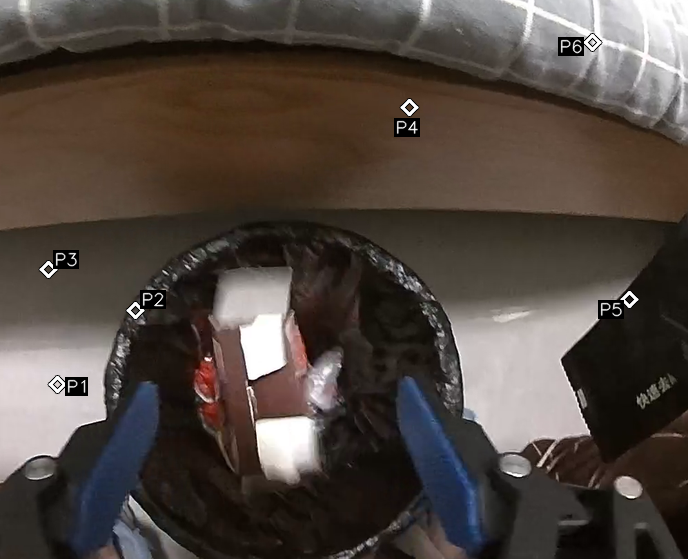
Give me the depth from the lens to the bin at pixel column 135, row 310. Roughly 284 millimetres from the viewpoint.
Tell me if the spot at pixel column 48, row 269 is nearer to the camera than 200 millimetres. no
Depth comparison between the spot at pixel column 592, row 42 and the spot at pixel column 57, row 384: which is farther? My answer is the spot at pixel column 57, row 384.
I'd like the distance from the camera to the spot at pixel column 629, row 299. That's 150 millimetres.
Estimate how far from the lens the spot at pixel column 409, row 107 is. I'd estimate 227 millimetres.
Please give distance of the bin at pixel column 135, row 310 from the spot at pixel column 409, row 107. Just about 233 millimetres.
